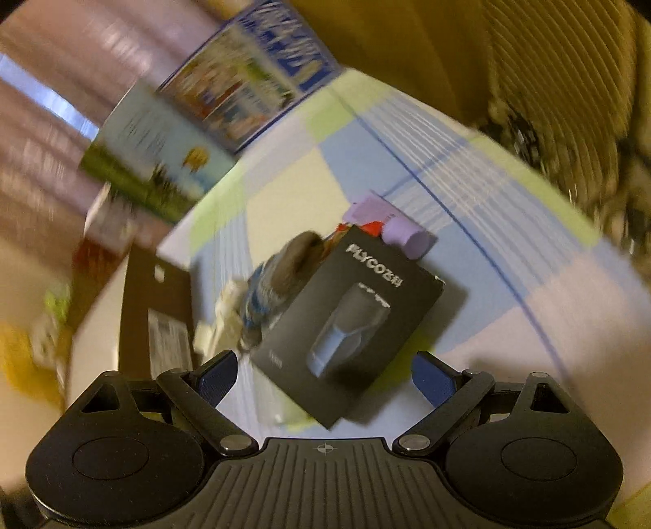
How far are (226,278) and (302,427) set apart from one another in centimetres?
23.8

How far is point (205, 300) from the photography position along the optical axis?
417 mm

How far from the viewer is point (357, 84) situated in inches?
16.51

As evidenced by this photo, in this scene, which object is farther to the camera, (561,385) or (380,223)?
(380,223)

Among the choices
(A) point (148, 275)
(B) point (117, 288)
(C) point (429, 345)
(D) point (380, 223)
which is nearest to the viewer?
(C) point (429, 345)

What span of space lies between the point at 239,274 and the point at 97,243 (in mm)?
453

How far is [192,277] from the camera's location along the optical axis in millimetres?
464

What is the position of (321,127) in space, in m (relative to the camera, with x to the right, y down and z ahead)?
(-0.005, -0.233, 0.420)

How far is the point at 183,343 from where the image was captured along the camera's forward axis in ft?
1.194

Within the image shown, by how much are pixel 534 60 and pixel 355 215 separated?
0.606 m

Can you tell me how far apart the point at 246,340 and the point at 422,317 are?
18.9 centimetres

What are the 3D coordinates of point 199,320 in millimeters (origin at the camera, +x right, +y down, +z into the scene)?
(-178, 54, 406)

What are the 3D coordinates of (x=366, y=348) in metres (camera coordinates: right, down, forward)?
(0.027, 0.043, 0.192)

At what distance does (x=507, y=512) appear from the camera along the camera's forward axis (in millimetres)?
33

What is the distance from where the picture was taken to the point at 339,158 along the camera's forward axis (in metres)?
0.366

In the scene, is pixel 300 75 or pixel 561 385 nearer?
pixel 561 385

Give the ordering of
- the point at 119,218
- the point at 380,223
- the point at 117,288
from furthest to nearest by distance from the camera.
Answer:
1. the point at 119,218
2. the point at 117,288
3. the point at 380,223

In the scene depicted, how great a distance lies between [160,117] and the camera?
423 millimetres

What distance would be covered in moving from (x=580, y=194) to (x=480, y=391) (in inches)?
17.83

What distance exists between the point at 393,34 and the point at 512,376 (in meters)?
0.724

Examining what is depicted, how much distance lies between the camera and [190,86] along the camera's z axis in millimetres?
430

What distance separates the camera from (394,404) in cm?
21.0
